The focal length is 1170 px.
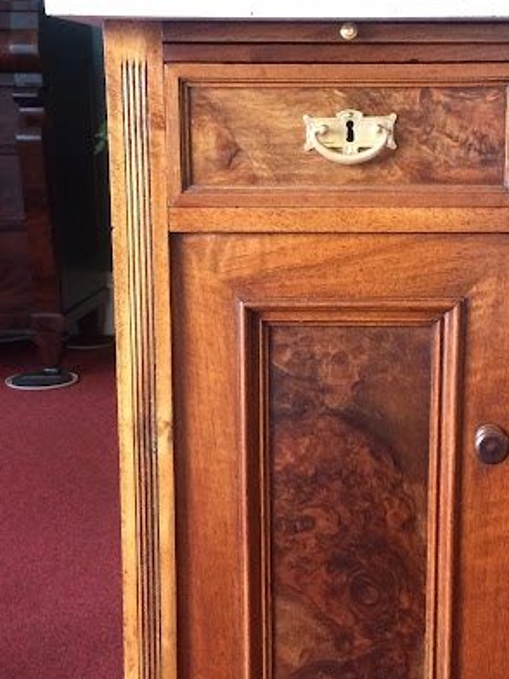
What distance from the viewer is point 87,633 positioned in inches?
82.3

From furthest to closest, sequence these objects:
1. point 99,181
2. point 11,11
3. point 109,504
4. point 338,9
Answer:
point 99,181 → point 11,11 → point 109,504 → point 338,9

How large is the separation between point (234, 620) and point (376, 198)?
19.4 inches

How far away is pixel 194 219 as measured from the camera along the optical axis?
4.00 ft

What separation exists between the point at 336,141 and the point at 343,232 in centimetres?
9

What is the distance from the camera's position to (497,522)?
1256 mm

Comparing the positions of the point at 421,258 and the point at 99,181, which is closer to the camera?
the point at 421,258

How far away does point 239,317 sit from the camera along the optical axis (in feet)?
4.06

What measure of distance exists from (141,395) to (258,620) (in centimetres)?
29

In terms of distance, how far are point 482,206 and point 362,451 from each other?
11.5 inches

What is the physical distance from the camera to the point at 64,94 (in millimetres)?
3749

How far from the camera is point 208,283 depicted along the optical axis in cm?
124

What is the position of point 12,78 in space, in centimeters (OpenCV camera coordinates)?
(-71, -77, 354)

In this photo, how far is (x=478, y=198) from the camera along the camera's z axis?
46.7 inches

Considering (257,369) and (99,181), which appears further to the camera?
(99,181)

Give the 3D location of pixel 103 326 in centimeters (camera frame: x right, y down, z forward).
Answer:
(-55, -5, 435)

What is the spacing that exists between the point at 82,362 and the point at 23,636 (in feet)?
6.32

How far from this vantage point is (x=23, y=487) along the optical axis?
2815 mm

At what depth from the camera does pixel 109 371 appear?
3.81 m

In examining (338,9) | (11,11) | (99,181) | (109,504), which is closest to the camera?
(338,9)

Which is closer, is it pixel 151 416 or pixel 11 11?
pixel 151 416

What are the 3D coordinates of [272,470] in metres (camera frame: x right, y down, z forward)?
(0.02, 0.14, 1.28)

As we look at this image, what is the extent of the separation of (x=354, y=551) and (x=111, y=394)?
2.36 meters
